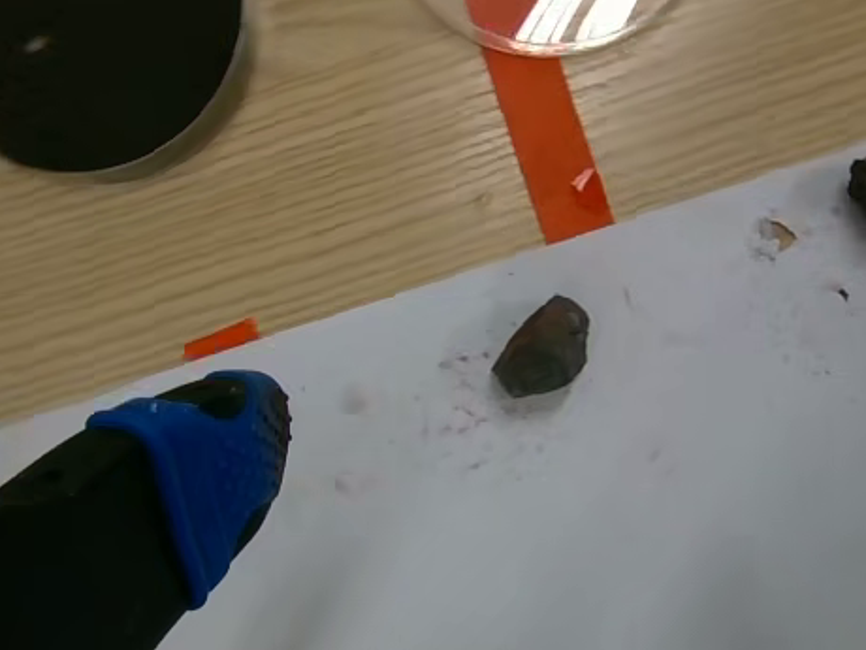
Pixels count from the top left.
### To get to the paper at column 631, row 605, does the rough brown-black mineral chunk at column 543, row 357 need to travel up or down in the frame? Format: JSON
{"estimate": "down"}

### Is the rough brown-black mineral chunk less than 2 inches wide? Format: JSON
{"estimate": true}

